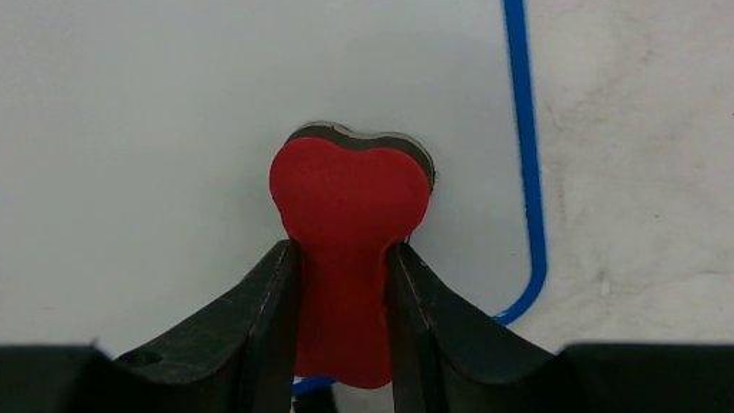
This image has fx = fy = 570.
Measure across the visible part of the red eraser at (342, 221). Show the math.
Real size ≈ 6.4 cm
Opposite edges: (312, 374), (360, 135)
Size in pixels = sqrt((360 - 312)^2 + (374 - 135)^2) = 244 px
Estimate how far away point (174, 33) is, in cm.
13.3
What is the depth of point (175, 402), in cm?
4.5
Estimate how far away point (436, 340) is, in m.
0.082
